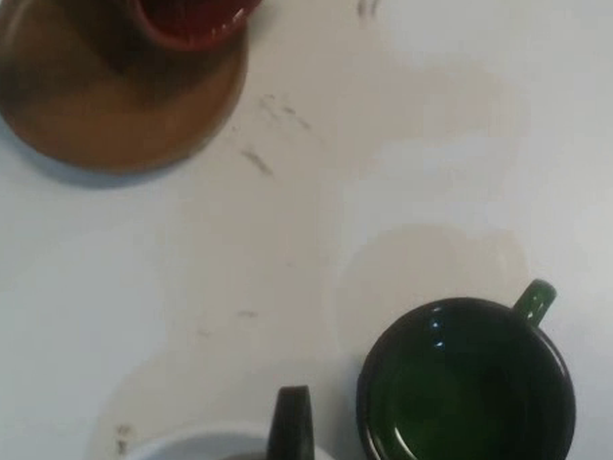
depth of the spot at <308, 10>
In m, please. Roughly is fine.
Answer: 0.49 m
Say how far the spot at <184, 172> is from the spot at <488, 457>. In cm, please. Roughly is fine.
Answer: 23 cm
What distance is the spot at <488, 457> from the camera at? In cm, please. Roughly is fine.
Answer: 39 cm
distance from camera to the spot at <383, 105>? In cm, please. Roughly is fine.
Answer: 47 cm
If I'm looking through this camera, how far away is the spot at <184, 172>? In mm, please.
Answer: 473 mm
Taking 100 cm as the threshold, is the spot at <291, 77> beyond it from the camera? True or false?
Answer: false
